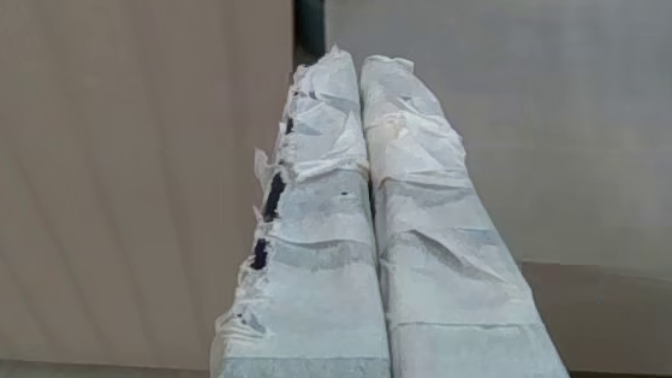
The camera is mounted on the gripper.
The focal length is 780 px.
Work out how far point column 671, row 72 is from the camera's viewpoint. 401 millimetres
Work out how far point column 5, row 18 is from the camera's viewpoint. 343 millimetres
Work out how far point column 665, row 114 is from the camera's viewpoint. 416 millimetres
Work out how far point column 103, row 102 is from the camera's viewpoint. 392 millimetres
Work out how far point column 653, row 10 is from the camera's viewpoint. 390 millimetres
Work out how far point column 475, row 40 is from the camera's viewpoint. 394 millimetres
